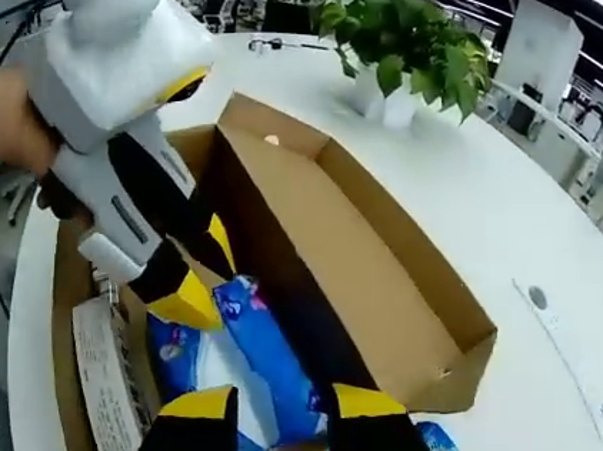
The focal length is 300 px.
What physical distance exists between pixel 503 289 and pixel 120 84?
0.411 m

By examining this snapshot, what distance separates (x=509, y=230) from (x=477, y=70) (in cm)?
30.3

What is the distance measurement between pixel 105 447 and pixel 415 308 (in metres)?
0.239

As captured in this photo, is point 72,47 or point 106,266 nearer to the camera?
point 72,47

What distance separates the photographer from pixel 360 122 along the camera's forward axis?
1.889ft

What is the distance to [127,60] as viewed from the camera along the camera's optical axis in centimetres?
8.7

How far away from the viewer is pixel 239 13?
170.52 inches

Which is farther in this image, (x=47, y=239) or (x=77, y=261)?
(x=47, y=239)

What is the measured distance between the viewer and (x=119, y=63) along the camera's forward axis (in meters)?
0.086

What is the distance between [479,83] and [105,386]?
676 mm

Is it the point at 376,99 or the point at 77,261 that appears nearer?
the point at 77,261

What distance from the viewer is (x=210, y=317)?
0.157 meters

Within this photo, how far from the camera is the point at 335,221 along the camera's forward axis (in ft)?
0.868

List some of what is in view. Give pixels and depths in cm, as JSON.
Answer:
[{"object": "round white table", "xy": [536, 219], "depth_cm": 45.9}, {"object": "potted plant", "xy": [402, 40], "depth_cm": 42.5}, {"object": "soft blue packet", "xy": [253, 374], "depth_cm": 15.9}, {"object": "flat white carton", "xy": [102, 384], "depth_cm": 12.1}, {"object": "open cardboard shoe box", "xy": [367, 261], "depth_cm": 24.3}]

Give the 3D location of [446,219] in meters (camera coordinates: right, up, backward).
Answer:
(0.203, 0.013, -0.388)

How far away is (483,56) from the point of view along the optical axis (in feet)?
1.410

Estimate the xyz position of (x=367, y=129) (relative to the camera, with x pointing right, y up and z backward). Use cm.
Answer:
(12.9, 18.8, -55.3)

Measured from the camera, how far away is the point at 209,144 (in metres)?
0.297
